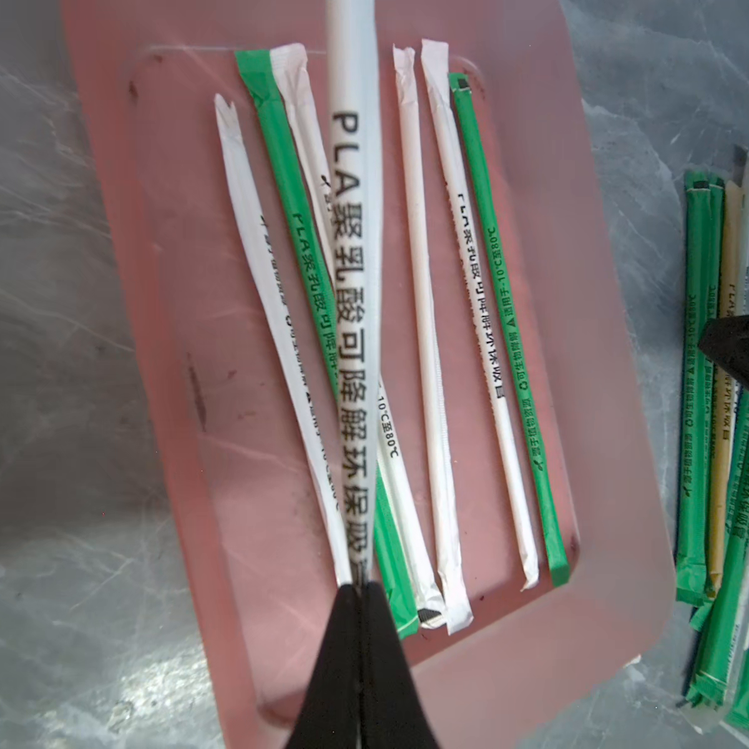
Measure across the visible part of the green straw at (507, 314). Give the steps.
Real span ~ 23.8 cm
Edge pixels: (458, 74), (562, 584)
Apparent span = sqrt((562 - 458)**2 + (584 - 74)**2) = 520 px
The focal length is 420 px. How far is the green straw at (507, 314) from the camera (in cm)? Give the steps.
Distance = focal length * real span / apparent span = 420 * 23.8 / 520 = 19.2 cm
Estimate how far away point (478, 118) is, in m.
0.207
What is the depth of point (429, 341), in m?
0.184
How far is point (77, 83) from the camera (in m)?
0.149
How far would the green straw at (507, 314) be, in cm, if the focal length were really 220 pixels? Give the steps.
Distance = focal length * real span / apparent span = 220 * 23.8 / 520 = 10.1 cm
